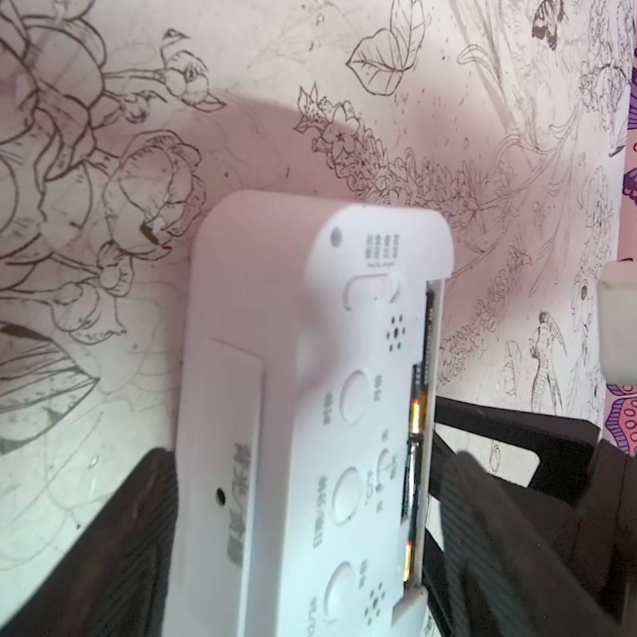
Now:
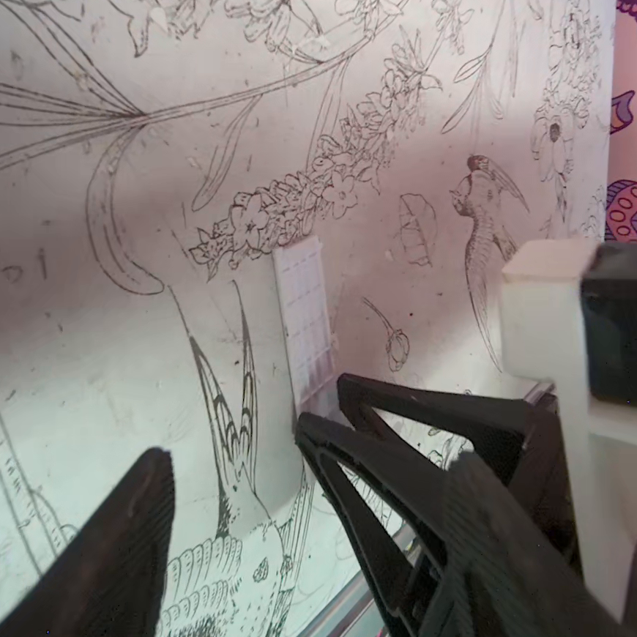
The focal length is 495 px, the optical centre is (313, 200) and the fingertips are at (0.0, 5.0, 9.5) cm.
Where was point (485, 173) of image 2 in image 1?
[546, 325]
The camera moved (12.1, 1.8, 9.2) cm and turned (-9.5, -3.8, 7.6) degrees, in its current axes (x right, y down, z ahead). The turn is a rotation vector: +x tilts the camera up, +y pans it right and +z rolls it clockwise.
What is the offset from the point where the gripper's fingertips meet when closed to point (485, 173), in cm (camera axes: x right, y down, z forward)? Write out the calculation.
In image 1: (546, 325)
Lens distortion: small
Corrected for the turn = (546, 325) rotated by (9.5, 3.8, -7.6) degrees = (591, 209)
Disparity in x = 591 - 485 = 106 px
Pixels from centre = 591 - 313 = 278 px
Depth = (focal length · move right - pixels from centre · move ahead) / disparity = (495 · 12.1 - 278 · 9.2) / 106 = (5989.5 - 2557.6) / 106 = 3431.9 / 106 = 32.4 cm
Right of the camera = (x - centre x) · depth / focal length = (485 - 313) · 32.4 / 495 = 11.3 cm
Down from the camera = (y - centre y) · depth / focal length = (173 - 200) · 32.4 / 495 = -1.8 cm
From the fingertips = (right, down, depth) - fingertips = (11.3, -1.8, 32.4) - (0.0, 5.0, 9.5) = (11.3, -6.8, 22.9) cm
Between the fingers? no
